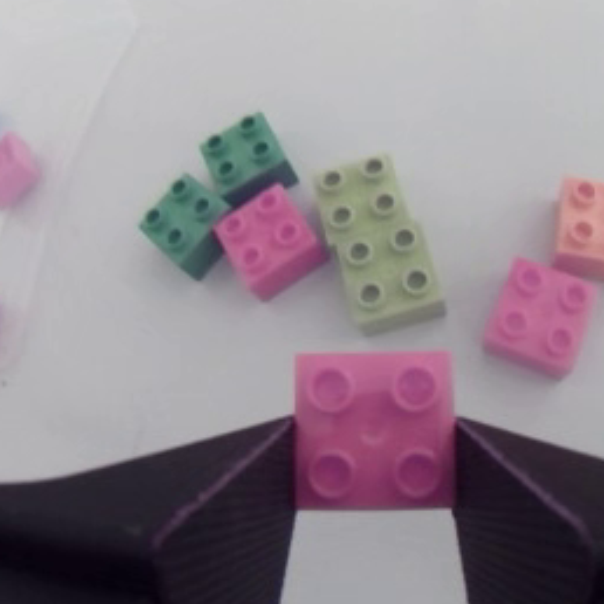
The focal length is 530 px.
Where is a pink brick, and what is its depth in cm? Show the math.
Position in the image: (375, 427)
Endpoints: (374, 352), (374, 509)
Size in the image = 509 - 352 = 157 px
True size ≈ 2.9 cm
Depth = focal length * true size / size in the image = 530 * 2.9 / 157 = 9.8 cm
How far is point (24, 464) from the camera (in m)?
0.20
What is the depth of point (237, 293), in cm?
20.9
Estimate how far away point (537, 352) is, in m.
0.16
